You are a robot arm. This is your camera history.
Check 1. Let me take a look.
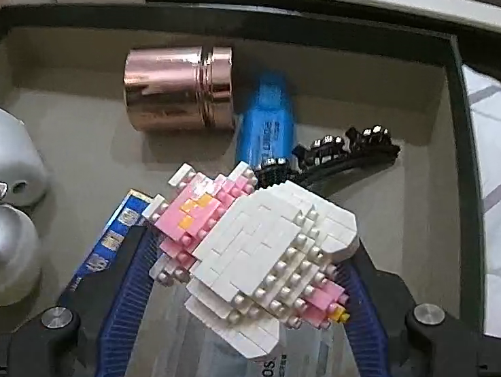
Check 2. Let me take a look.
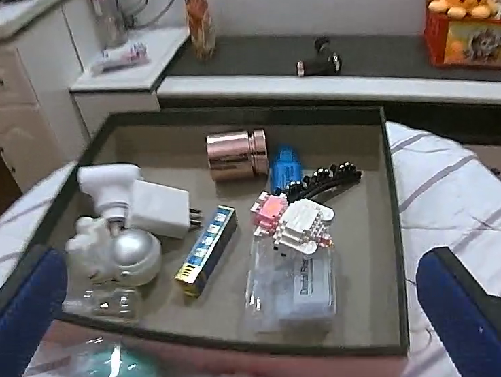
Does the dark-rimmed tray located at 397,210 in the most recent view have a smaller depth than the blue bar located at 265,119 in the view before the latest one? no
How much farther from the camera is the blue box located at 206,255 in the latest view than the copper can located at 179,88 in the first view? 110 millimetres
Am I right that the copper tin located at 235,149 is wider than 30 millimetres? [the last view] yes
